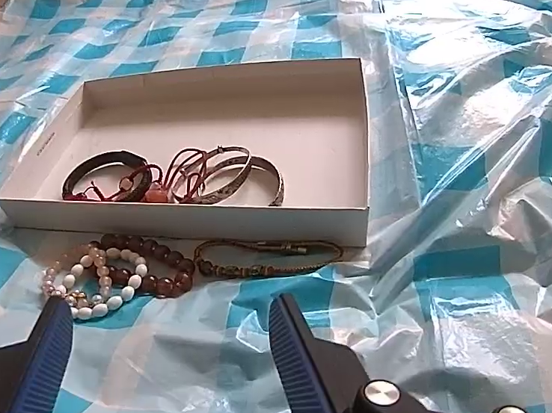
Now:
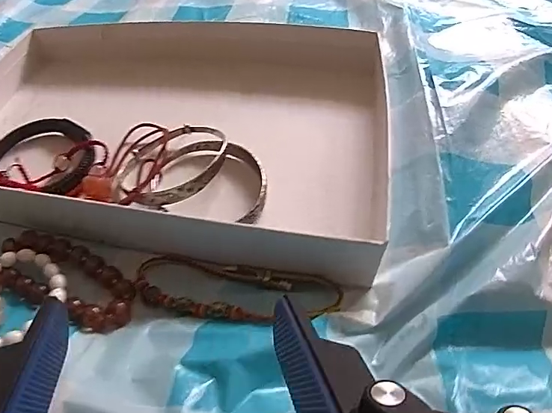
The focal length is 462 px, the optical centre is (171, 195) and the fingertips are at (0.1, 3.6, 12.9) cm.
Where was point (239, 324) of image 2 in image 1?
[270, 277]
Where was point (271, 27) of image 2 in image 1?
[278, 64]
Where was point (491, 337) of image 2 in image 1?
[457, 269]
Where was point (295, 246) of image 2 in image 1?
[306, 219]
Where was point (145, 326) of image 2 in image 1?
[204, 287]
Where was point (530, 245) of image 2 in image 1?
[482, 199]
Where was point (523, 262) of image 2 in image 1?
[476, 212]
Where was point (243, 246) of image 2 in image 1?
[269, 223]
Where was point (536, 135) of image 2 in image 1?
[493, 120]
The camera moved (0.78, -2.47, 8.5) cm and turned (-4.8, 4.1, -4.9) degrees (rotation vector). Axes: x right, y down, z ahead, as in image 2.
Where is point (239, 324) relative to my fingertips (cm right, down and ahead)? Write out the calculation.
Match in image 1: (270, 277)
Lens distortion: small
Corrected for the turn = (270, 277) rotated by (4.8, -4.1, 4.9) degrees = (229, 243)
Disparity in y = 243 - 324 = -81 px
Pixels from centre = 243 - 195 = 48 px
Depth = (focal length * move down - pixels from centre * move ahead) / disparity = (462 * (-2.47) - 48 * 8.5) / (-81) = (-1141.14 - 408) / (-81) = -1549.14 / (-81) = 19.1 cm
Right of the camera ~ 2.9 cm
Down from the camera ~ 5.6 cm
From the fingertips = (right, down, depth) - fingertips = (2.9, 5.6, 19.1) - (0.1, 3.6, 12.9) = (2.8, 2.0, 6.2) cm
Between the fingers? no
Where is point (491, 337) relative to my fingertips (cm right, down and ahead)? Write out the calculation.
Match in image 1: (457, 269)
Lens distortion: too large to triangulate
Estimated depth ~ 15.5 cm
Right of the camera ~ 13.7 cm
Down from the camera ~ 6.1 cm
From the fingertips = (right, down, depth) - fingertips = (13.7, 6.1, 15.5) - (0.1, 3.6, 12.9) = (13.6, 2.5, 2.6) cm
Between the fingers? no
